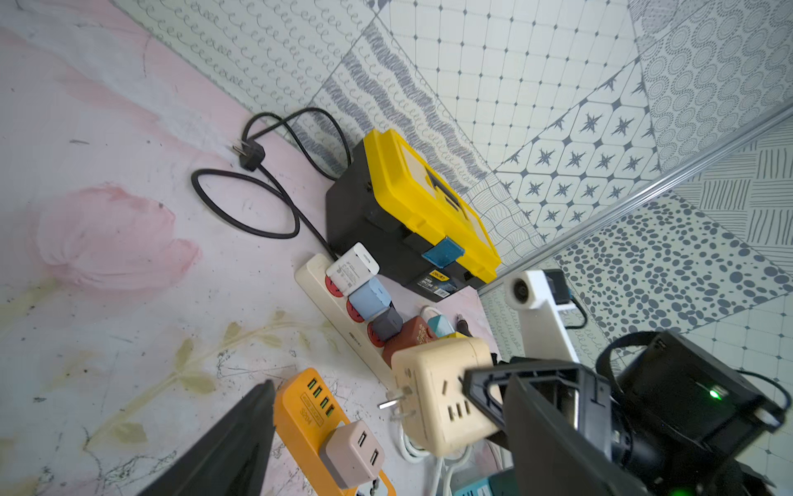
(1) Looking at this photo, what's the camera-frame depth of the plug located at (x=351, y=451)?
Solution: About 9.2 in.
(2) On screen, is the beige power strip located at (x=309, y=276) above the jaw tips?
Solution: Yes.
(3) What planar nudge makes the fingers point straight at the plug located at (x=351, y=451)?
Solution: Left by 1.3 in; down by 6.6 in.
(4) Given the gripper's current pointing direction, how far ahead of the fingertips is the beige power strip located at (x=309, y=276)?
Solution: About 9.9 in.
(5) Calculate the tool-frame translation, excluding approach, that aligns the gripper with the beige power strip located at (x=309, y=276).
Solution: Left by 4.3 in; down by 4.7 in.
